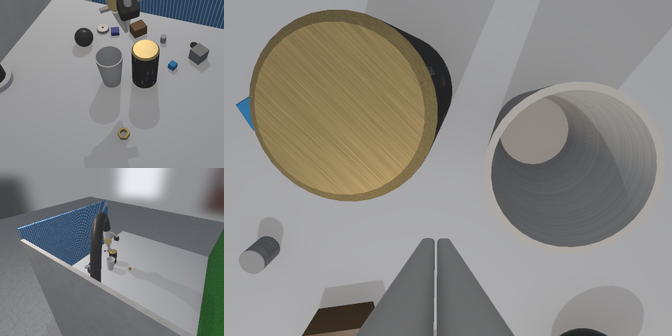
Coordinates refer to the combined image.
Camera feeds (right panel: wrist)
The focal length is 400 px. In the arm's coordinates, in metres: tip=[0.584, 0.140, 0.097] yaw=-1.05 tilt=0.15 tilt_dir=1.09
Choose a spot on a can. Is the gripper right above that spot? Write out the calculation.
Can: at (348, 103)
Where the gripper would land: (455, 141)
Gap right in the picture ≈ -0.032 m
Gap up in the picture ≈ 0.036 m
Picture right, in the arm's axes = (cos(yaw), sin(yaw)) = (cos(-1.05), sin(-1.05)) = (0.498, -0.867)
Picture up, in the arm's axes = (-sin(yaw), cos(yaw)) = (0.867, 0.498)
Move = gap right × picture right + gap up × picture up = -0.032 × (0.498, -0.867) + 0.036 × (0.867, 0.498) = (0.015, 0.046) m
Target = tip + move = (0.584, 0.140) + (0.015, 0.046) = (0.599, 0.186) m
Distance to move = √(0.015² + 0.046²) = 0.048 m
Lined up (within 0.02 m)? 0.048 ≥ 0.02, so no
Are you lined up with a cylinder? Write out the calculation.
Cylinder: at (259, 255)
Where the gripper would land: (455, 141)
Gap right in the picture ≈ -0.127 m
Gap up in the picture ≈ -0.075 m
Picture right, in the arm's axes = (cos(yaw), sin(yaw)) = (cos(-1.05), sin(-1.05)) = (0.498, -0.867)
Picture up, in the arm's axes = (-sin(yaw), cos(yaw)) = (0.867, 0.498)
Move = gap right × picture right + gap up × picture up = -0.127 × (0.498, -0.867) + (-0.075) × (0.867, 0.498) = (-0.128, 0.073) m
Target = tip + move = (0.584, 0.140) + (-0.128, 0.073) = (0.456, 0.213) m
Distance to move = √((-0.128)² + 0.073²) = 0.147 m
Lined up (within 0.02 m)? 0.147 ≥ 0.02, so no
